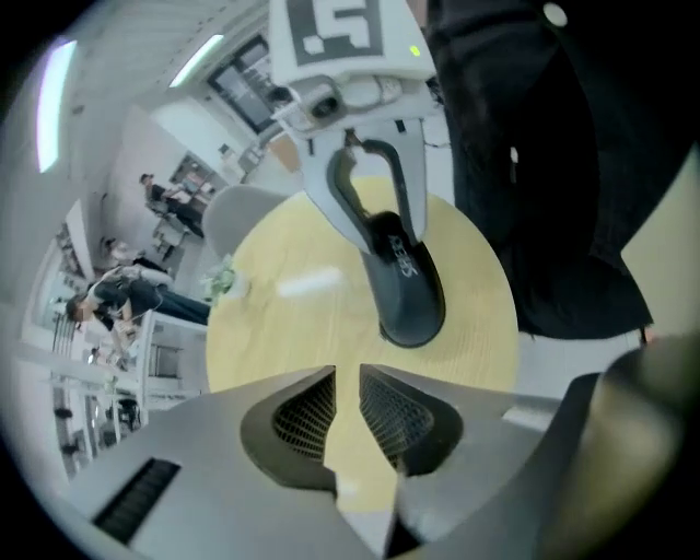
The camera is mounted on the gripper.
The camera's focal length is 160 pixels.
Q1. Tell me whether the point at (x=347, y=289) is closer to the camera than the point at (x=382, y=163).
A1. yes

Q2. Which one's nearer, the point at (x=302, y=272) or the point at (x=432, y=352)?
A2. the point at (x=432, y=352)

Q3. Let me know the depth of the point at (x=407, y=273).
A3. 0.147 m

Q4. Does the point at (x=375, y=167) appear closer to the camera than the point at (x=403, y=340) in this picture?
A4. no

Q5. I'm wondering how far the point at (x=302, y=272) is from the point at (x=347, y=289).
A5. 0.094 m

